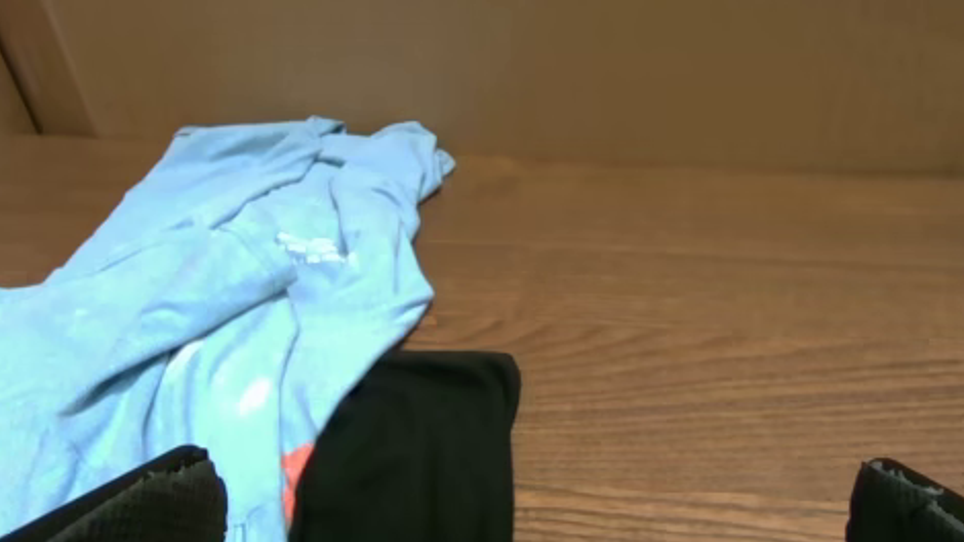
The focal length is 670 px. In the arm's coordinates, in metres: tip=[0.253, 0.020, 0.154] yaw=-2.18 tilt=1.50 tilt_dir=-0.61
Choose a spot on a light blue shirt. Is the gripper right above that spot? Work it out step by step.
Light blue shirt: pixel (222, 308)
Going straight down, the gripper lands: below the image
Error right in the image ≈ -0.153 m
Error up in the image ≈ 0.203 m
Image right, in the arm's axes = (cos(yaw), sin(yaw)) = (cos(-2.18), sin(-2.18)) = (-0.572, -0.820)
Image up, in the arm's axes = (-sin(yaw), cos(yaw)) = (0.820, -0.572)
Move = error right × image right + error up × image up = -0.153 × (-0.572, -0.820) + 0.203 × (0.820, -0.572) = (0.254, 0.009) m
New position = tip + move = (0.253, 0.020) + (0.254, 0.009) = (0.507, 0.029) m
Length of the move = √(0.254² + 0.009²) = 0.254 m
Lined up (within 0.02 m)? 0.254 ≥ 0.02, so no
